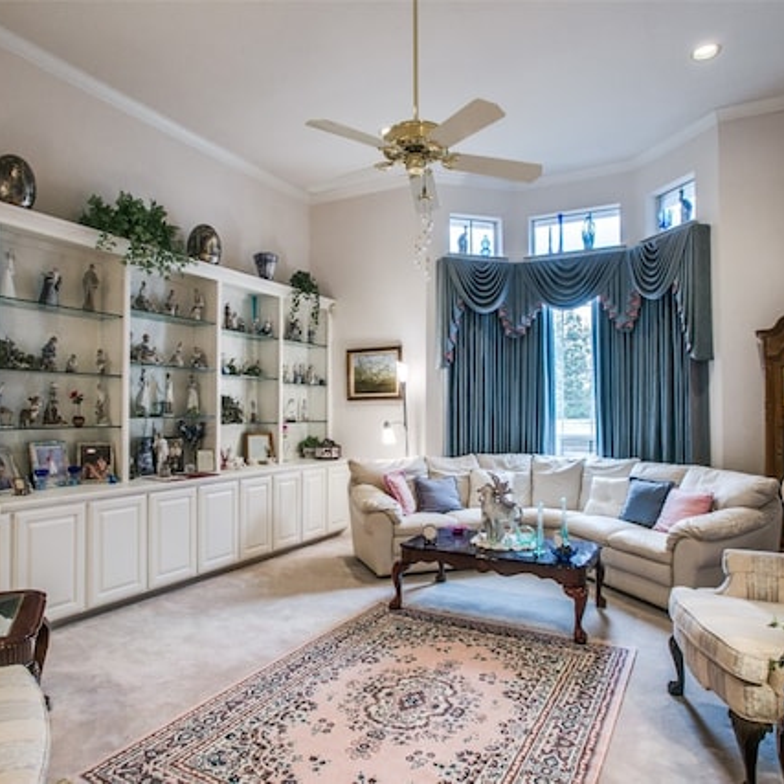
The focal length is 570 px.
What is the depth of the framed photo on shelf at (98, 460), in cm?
401.0
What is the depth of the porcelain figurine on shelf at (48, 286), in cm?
378.7
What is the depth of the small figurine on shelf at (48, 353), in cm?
380.3
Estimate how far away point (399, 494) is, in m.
4.83
